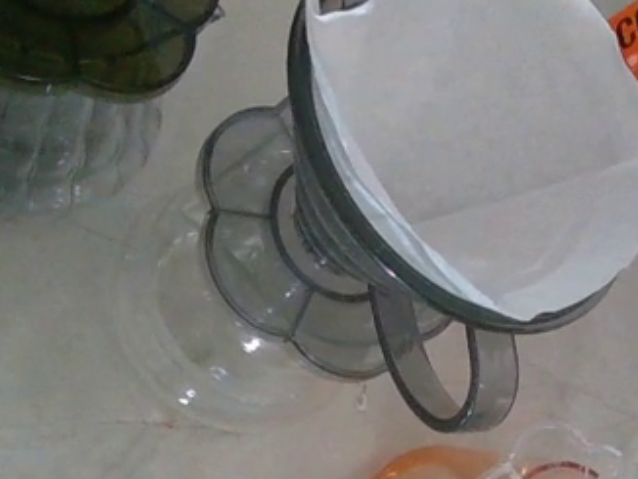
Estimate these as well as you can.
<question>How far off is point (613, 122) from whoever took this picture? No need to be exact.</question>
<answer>In this image, the depth of point (613, 122) is roughly 20cm.</answer>
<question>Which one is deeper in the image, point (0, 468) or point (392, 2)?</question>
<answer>Of point (392, 2) and point (0, 468), the more remote from the camera is point (0, 468).</answer>
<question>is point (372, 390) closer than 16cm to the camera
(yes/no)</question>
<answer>No</answer>
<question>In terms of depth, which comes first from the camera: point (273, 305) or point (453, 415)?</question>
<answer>Between point (273, 305) and point (453, 415), the one closer to the camera is point (453, 415).</answer>
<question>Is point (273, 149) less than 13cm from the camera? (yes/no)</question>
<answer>No</answer>
